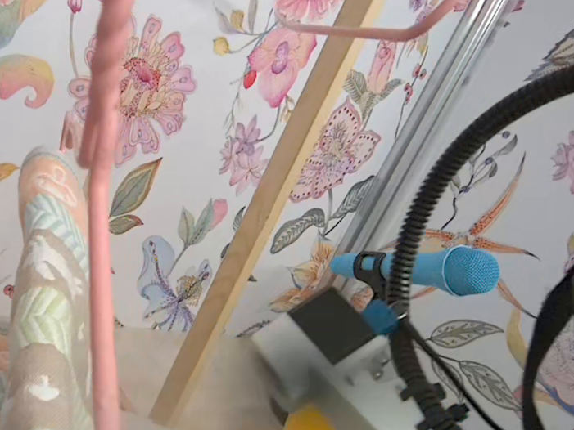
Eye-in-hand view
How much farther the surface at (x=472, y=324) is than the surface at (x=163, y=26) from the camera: 29.3cm.
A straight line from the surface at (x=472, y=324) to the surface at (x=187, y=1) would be 56.9cm long.
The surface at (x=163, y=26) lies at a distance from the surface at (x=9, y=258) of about 28.5cm.
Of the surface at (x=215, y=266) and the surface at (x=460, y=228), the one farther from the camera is the surface at (x=460, y=228).
